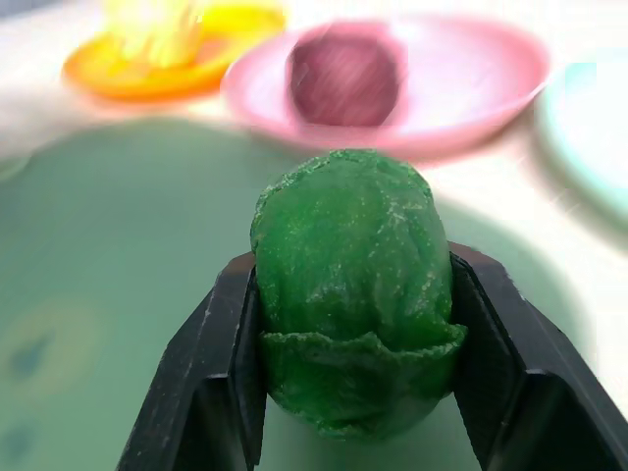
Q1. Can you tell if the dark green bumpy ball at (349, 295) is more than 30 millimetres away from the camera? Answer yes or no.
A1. Yes.

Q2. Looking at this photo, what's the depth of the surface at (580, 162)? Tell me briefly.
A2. Somewhere near 164 millimetres.

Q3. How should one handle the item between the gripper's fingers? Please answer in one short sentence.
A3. Hold it evenly from both sides with gentle pressure, as its rounded form could slip or be squashed.

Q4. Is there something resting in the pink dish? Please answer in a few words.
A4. Yes, a dark reddish lump.

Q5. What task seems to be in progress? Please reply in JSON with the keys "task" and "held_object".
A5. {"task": "picking up or placing an object among coloured dishes", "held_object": "rounded green object"}

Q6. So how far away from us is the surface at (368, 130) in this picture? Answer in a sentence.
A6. That's 195 millimetres.

